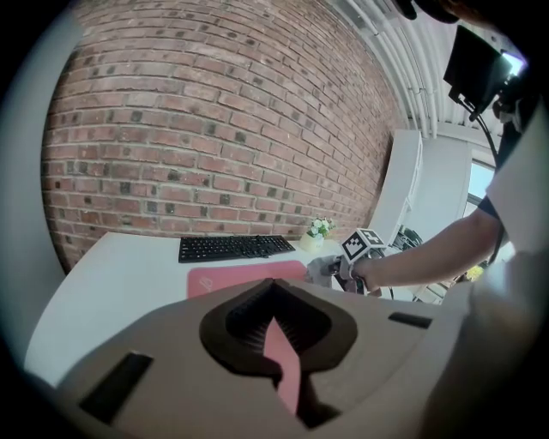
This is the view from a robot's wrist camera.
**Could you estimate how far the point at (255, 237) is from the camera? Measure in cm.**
55.2 centimeters

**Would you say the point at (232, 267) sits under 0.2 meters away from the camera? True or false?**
false

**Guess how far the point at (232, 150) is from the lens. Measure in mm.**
419 millimeters

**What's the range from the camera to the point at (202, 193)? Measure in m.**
0.422 meters

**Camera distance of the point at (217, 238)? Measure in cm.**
46.0 centimeters

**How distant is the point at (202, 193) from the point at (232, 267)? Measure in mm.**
275 millimeters

